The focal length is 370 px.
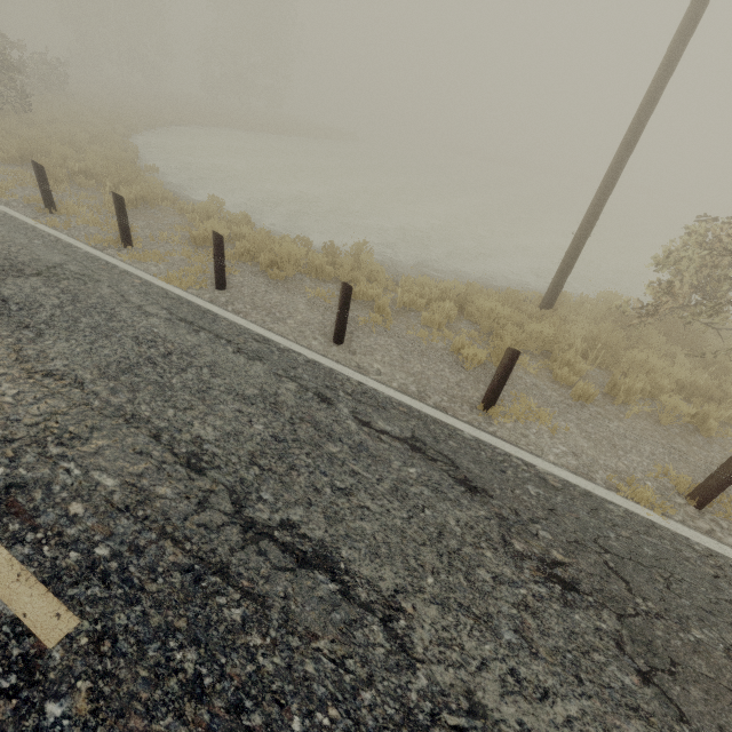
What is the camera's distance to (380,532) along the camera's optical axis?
3.14m

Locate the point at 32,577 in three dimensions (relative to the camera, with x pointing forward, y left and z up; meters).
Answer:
(2.42, 2.20, -1.39)

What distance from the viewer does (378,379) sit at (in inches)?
208

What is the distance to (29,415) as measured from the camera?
3.45 metres

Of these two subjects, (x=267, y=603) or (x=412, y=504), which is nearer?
(x=267, y=603)

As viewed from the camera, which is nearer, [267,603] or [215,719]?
[215,719]

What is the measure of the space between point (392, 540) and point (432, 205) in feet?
65.0

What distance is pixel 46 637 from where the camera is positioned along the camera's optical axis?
2.19 m

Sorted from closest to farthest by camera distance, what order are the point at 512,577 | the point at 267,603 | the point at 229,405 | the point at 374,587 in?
the point at 267,603 → the point at 374,587 → the point at 512,577 → the point at 229,405

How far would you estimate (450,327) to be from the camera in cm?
716

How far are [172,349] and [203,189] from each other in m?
11.2

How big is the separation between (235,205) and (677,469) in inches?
523

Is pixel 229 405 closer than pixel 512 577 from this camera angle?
No

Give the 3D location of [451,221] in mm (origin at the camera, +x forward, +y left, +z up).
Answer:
(17156, -3994, 6782)

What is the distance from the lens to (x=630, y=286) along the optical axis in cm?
1307

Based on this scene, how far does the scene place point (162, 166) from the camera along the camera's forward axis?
15172 millimetres

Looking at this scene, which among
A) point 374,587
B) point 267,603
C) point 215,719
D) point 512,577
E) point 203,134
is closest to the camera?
point 215,719

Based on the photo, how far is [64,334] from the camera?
14.9 feet

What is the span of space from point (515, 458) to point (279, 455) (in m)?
2.70

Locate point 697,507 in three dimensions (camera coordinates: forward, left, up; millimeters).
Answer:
(4352, -3937, -1679)

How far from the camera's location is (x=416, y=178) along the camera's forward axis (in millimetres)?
27438
